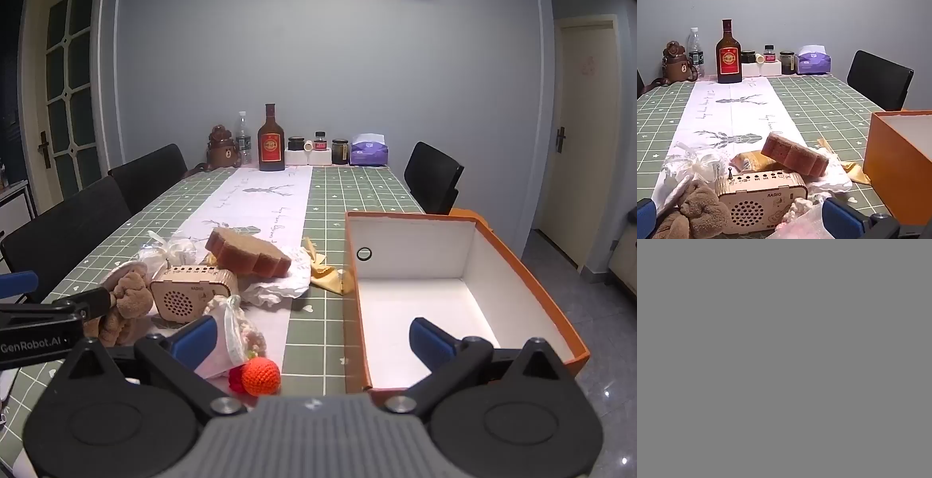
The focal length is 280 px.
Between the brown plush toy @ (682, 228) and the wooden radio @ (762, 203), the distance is 11.0 cm.
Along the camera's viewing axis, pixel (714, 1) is 110.5 cm out.
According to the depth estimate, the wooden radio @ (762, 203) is 33.1 cm from the camera.
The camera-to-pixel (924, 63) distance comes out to 144.1 cm.
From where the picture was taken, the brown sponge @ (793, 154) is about 35.9 cm away.
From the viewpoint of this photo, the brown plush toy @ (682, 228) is 25.0 cm away.
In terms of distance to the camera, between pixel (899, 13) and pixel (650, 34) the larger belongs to pixel (899, 13).
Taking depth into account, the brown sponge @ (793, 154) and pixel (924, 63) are 140.5 cm apart.
